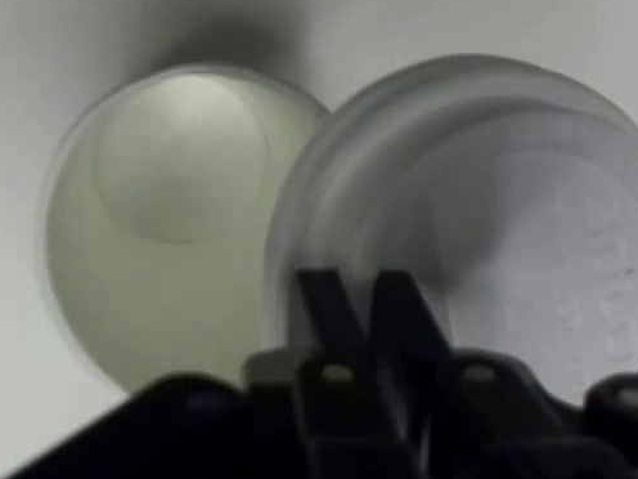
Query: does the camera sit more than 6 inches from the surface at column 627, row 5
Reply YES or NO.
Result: YES
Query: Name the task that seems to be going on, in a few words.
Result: Handling a round, shallow dish or lid
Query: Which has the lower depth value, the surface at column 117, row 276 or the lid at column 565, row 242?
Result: the lid at column 565, row 242
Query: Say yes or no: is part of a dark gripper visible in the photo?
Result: Yes, it is
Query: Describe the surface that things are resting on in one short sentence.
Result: Things are resting on a plain, pale, smooth surface.
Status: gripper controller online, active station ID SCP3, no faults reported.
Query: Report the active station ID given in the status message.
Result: SCP3
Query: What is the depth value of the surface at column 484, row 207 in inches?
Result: approx. 6.8 inches
